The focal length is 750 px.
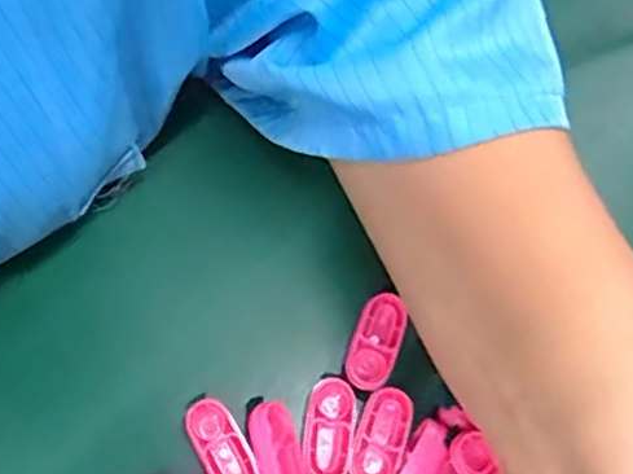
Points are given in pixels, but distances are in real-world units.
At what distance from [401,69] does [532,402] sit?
90 millimetres

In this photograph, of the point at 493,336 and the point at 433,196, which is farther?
the point at 433,196

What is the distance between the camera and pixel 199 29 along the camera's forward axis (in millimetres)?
228

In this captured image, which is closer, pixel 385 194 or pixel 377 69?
pixel 377 69

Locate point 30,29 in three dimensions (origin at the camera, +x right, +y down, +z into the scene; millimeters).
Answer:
(-77, -56, 190)

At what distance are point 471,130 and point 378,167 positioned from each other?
3.4cm

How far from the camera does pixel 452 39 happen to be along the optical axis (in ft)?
0.69

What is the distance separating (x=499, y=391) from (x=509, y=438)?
11mm

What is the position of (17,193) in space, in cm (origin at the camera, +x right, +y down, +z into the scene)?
(-9.0, -1.3, 21.4)

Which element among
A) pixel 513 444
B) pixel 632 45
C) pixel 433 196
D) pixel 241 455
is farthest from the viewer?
pixel 632 45

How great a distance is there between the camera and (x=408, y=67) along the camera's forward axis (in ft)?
0.68

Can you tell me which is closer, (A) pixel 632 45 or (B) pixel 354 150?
(B) pixel 354 150

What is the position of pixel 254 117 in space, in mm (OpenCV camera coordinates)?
(-23, -44, 272)

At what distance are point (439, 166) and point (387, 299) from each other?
0.07 meters

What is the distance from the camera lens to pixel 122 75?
218 millimetres

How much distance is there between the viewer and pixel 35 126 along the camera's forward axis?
0.21m

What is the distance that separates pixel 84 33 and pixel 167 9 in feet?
0.09

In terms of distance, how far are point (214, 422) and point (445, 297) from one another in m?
0.09

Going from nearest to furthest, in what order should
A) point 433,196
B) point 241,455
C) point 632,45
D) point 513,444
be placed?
1. point 513,444
2. point 433,196
3. point 241,455
4. point 632,45

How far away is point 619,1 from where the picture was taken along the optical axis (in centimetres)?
34.6

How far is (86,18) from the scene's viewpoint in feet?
0.65

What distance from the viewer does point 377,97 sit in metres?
0.21

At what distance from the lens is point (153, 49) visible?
0.22 metres
